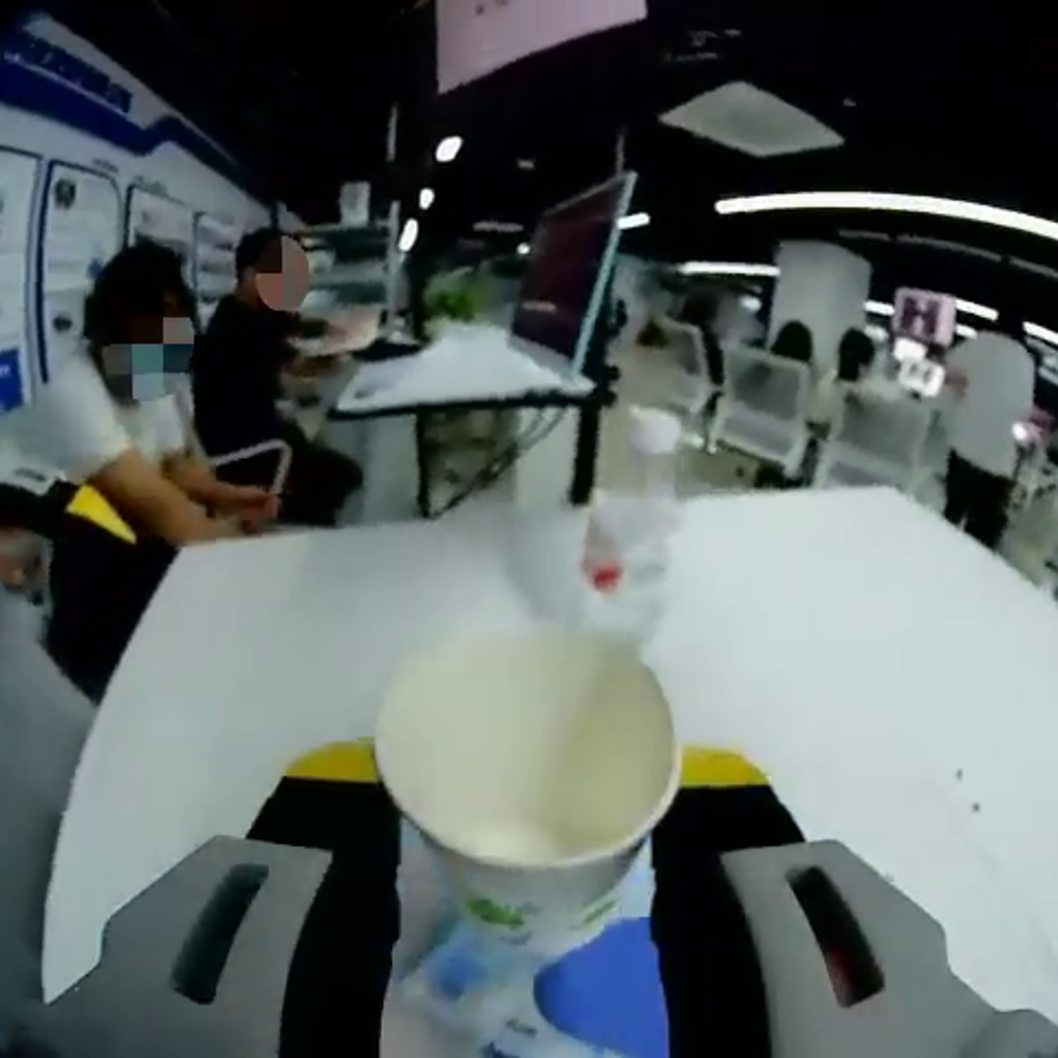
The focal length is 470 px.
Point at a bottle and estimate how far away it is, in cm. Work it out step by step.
Position in the image: (633, 519)
Opposite edges: (588, 515), (673, 529)
Size in pixels = sqrt((673 - 588)**2 + (529 - 515)**2) = 86 px
Actual size ~ 5.4 cm
Depth = focal length * actual size / size in pixels = 470 * 5.4 / 86 = 29.5 cm
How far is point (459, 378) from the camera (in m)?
0.527
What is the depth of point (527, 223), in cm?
398.7
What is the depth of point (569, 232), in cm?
51.3
